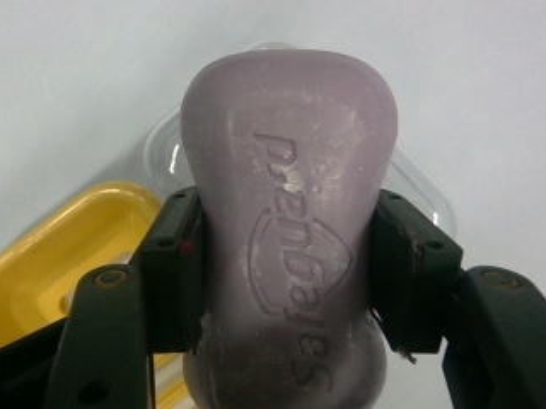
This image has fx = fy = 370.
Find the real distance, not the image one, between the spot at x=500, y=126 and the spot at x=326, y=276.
Just about 16.7cm.
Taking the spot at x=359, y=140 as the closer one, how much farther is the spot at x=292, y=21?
11.9cm, approximately.
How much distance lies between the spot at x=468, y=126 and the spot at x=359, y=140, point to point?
They're about 14.6cm apart.
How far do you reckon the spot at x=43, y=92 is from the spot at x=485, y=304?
About 20.8cm apart.
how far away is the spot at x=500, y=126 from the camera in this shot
Around 19.2cm.
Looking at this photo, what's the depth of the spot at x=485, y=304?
That's 6.3cm.
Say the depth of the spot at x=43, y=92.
18.2cm.
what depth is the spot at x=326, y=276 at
I'd estimate 7.2cm.
